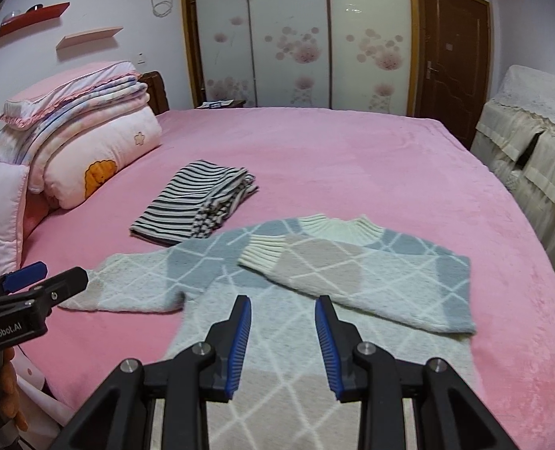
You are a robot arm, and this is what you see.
- estimated depth of pixel 462,323: 10.4 inches
- proximity winner pixel 470,343 vs pixel 205,394: pixel 205,394
- farther from lens, pixel 453,251 or pixel 138,372: pixel 453,251
